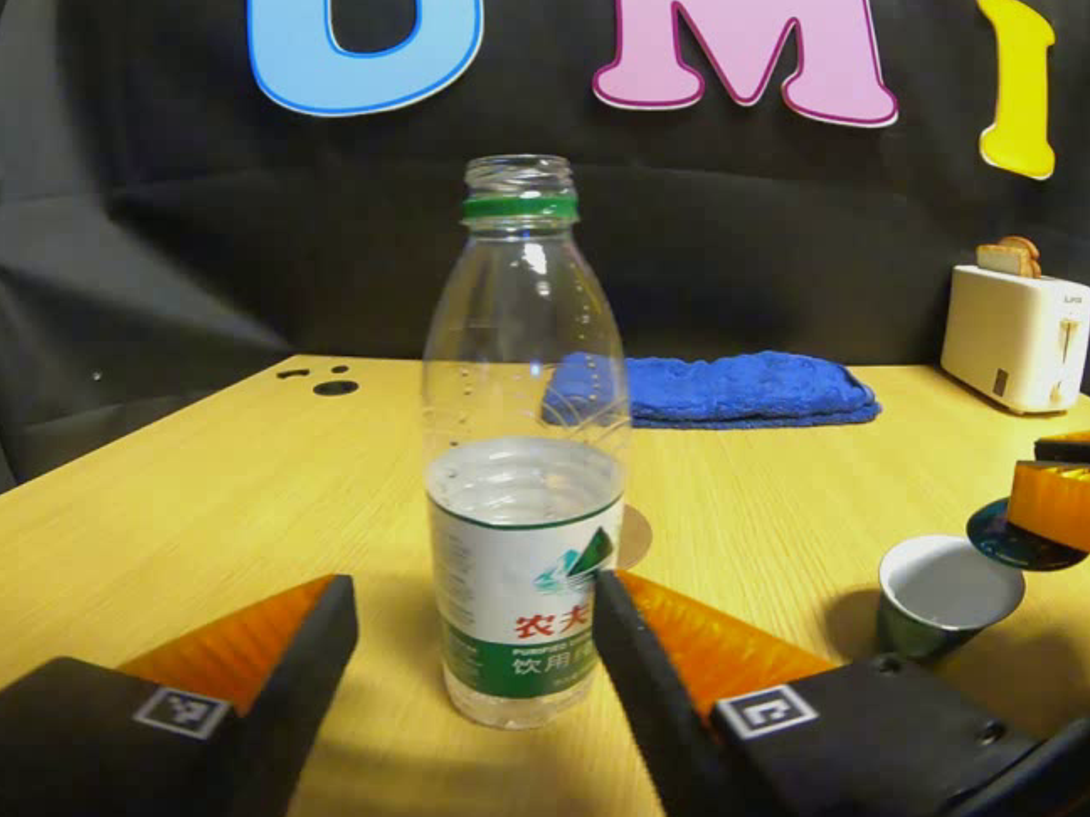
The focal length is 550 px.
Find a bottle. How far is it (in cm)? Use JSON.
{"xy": [523, 358], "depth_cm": 13.4}
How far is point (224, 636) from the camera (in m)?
0.100
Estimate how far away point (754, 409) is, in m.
0.457
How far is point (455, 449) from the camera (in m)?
0.142
